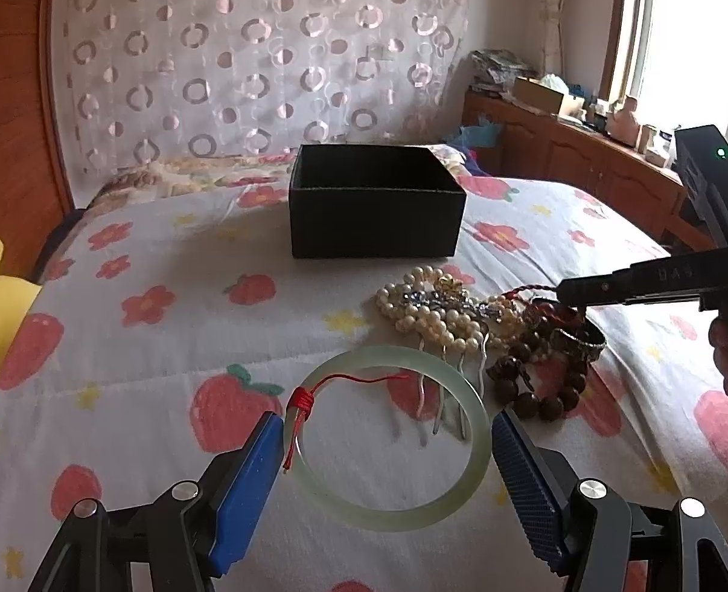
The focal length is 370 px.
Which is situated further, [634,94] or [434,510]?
[634,94]

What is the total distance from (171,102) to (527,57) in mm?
2113

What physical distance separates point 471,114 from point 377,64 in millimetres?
658

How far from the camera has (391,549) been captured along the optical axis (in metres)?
0.121

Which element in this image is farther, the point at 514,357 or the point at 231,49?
the point at 231,49

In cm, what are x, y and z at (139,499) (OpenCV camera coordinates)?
(-10.3, 8.8, 12.6)

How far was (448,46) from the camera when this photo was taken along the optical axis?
181.0 cm

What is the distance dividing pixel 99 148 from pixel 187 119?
0.551m

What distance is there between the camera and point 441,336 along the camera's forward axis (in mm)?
194

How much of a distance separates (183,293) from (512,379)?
0.724 feet

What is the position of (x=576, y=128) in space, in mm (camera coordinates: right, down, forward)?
(935, -774, 1356)

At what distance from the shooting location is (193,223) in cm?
32.8

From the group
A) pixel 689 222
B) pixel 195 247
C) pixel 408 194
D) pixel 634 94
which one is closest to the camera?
pixel 408 194

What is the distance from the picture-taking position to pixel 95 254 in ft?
0.941

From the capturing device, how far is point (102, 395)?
0.168m

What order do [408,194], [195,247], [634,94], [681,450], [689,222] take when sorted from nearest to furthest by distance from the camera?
1. [681,450]
2. [408,194]
3. [195,247]
4. [689,222]
5. [634,94]

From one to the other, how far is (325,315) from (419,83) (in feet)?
7.034

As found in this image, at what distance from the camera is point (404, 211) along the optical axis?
25.8 cm

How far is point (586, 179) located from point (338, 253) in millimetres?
1543

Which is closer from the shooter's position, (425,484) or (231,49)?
(425,484)

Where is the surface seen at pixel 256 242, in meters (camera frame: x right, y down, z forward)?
(-0.090, -0.045, 0.299)

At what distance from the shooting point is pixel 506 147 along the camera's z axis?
1.818 meters

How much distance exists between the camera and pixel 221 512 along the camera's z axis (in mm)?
65
